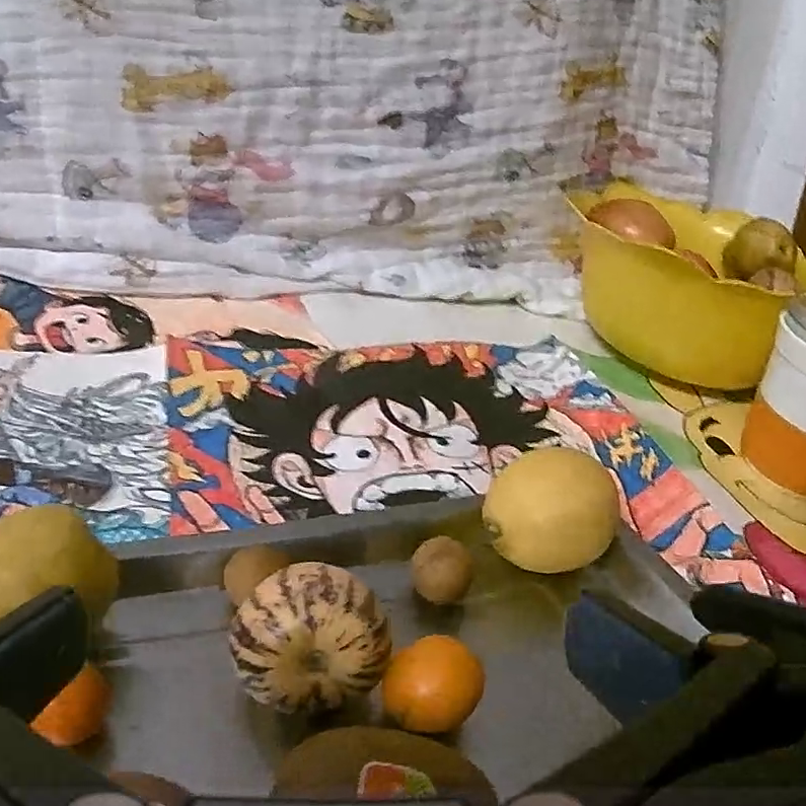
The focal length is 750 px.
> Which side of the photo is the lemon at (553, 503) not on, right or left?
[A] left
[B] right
A
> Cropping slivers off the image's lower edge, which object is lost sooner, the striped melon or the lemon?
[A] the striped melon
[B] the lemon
A
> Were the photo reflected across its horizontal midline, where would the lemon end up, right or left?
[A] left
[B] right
B
